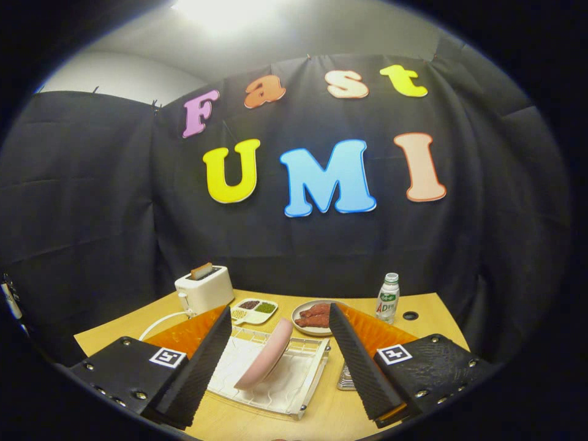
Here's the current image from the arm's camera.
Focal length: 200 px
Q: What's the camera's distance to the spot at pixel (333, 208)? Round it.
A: ~77 cm
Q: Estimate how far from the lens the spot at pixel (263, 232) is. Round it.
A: ~85 cm
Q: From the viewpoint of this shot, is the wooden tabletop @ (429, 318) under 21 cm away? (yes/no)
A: no
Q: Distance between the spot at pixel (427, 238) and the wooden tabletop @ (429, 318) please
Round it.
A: ~35 cm
